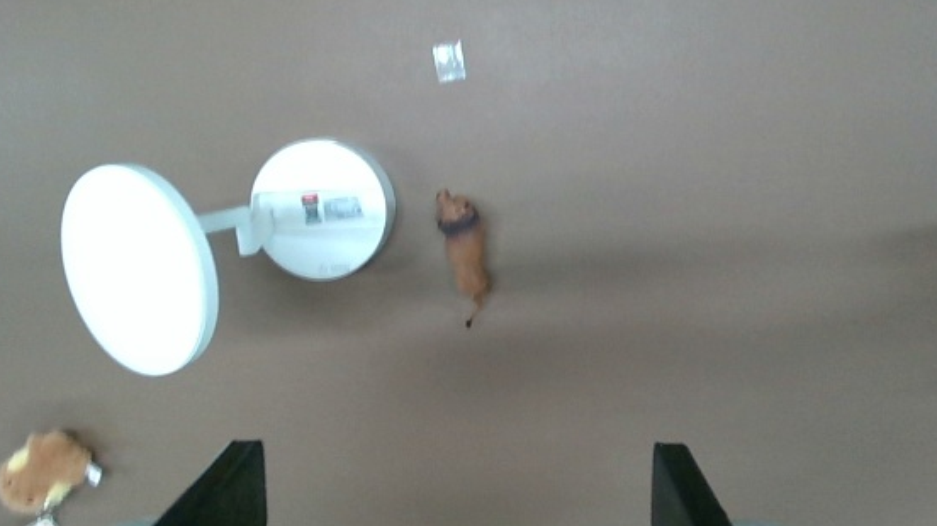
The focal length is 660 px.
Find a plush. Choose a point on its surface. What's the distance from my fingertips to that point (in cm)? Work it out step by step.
Where the fingertips would meet: pixel (461, 457), depth ≈ 16.4 cm
Plush: pixel (50, 465), depth ≈ 61.1 cm
Ahead = object depth - fingertip depth = 61.1 - 16.4 = 44.7 cm
Right of the fingertips ≈ -41.4 cm
Down from the fingertips ≈ 17.8 cm
Distance = sqrt(ahead^2 + right^2 + down^2) = sqrt(44.7^2 + (-41.4)^2 + 17.8^2) = 63.5 cm
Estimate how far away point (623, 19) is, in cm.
55.4
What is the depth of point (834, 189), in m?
0.560
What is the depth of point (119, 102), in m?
0.587
